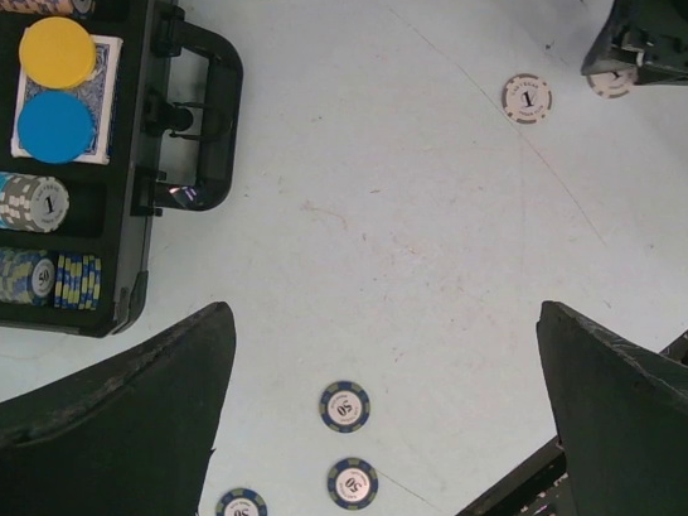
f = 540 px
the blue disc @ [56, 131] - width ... 50 mm
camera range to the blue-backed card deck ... 378 mm
